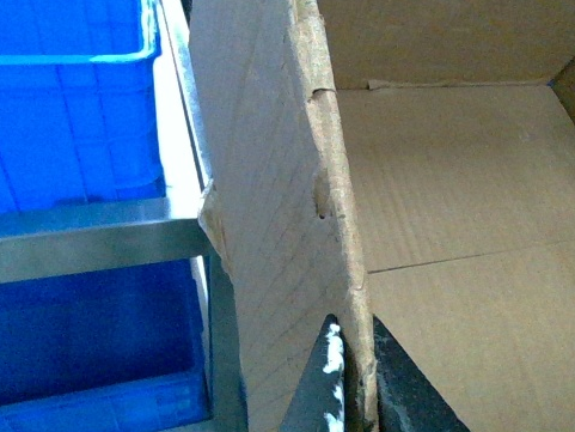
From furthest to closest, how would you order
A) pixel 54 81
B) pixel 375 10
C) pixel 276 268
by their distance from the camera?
pixel 54 81 → pixel 375 10 → pixel 276 268

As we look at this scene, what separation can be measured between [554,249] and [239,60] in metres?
0.272

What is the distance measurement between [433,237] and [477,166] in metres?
0.076

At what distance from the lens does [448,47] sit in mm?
340

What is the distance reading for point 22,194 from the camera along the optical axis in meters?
0.473

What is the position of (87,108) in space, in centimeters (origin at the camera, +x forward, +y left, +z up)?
(42.9, 17.3, 9.4)

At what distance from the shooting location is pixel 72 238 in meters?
0.480

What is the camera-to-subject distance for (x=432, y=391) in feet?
0.236

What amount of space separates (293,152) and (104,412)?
2.459ft

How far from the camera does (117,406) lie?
72.8 cm

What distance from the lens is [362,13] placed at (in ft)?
0.970

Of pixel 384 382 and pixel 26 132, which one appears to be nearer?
pixel 384 382

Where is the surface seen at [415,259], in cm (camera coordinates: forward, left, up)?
(30.2, -8.1, -2.7)

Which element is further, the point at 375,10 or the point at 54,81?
the point at 54,81

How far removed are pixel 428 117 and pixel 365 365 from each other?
1.028 ft

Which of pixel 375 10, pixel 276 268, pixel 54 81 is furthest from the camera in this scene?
pixel 54 81

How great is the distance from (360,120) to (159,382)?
0.549m

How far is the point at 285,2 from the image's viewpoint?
10.7 centimetres

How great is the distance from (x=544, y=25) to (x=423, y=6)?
4.12 inches

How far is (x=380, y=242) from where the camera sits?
0.303 meters

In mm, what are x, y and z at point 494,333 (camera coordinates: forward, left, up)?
(288, -126, -72)

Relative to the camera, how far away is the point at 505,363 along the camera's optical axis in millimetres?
280
